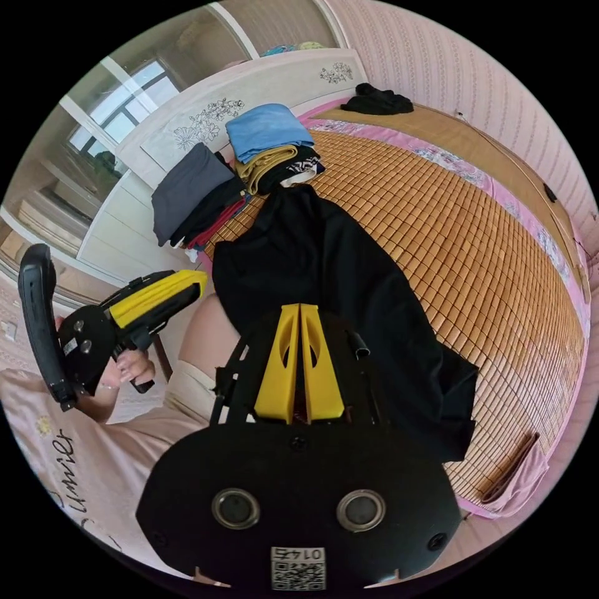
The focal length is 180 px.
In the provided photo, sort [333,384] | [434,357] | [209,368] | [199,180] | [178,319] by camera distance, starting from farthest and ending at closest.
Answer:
[178,319], [199,180], [209,368], [434,357], [333,384]

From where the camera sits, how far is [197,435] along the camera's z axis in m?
0.043

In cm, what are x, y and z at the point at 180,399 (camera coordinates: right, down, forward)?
(-23.8, 19.0, 27.7)

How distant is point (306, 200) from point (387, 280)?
0.916 ft

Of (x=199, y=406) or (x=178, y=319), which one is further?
(x=178, y=319)

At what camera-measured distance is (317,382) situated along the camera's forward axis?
2.66 inches

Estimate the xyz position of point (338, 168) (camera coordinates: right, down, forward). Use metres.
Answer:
(0.136, -0.459, 0.476)

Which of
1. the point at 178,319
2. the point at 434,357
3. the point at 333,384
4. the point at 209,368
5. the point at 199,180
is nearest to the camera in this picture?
the point at 333,384

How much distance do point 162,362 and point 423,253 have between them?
1579 millimetres

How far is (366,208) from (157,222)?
62.7cm

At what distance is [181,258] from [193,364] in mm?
1117

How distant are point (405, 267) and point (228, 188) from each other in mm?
520

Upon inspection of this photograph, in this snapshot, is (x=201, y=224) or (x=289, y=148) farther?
(x=201, y=224)

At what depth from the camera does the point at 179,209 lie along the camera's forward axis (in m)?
0.409

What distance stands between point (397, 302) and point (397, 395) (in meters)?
0.172

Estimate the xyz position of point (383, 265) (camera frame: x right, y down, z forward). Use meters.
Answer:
(0.173, -0.080, 0.328)

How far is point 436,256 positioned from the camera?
12.73 inches

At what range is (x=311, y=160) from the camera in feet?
1.404

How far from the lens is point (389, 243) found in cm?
36.2

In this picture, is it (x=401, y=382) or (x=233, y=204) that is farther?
(x=233, y=204)

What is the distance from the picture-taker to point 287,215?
16.30 inches

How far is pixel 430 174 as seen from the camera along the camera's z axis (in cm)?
38.2

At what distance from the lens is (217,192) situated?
1.367 feet
